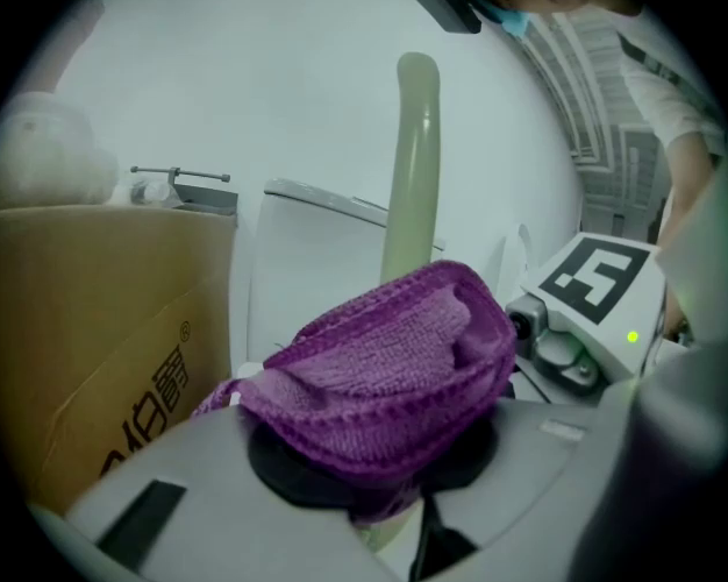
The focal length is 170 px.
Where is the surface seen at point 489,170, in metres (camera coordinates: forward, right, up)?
(0.575, 0.542, 0.522)

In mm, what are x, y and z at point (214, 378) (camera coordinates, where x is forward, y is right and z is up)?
(321, -360, -213)

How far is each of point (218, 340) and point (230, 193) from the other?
1.195 feet

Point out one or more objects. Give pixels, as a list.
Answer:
- purple cloth (385,366)

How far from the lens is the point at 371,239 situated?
0.958ft

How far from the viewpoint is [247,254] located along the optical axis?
1.327 ft

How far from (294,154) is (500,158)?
0.891 meters

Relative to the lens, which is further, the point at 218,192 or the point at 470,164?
the point at 470,164

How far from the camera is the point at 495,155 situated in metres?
0.567

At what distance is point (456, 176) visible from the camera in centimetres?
53.3

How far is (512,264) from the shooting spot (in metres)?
0.618

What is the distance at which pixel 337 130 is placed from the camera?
0.379m

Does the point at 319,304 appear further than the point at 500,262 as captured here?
No

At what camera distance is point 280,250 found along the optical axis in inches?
9.82

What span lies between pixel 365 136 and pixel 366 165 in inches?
3.61

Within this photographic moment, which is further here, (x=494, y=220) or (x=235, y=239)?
(x=494, y=220)

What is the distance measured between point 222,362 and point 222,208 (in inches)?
15.13

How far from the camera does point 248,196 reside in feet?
1.194
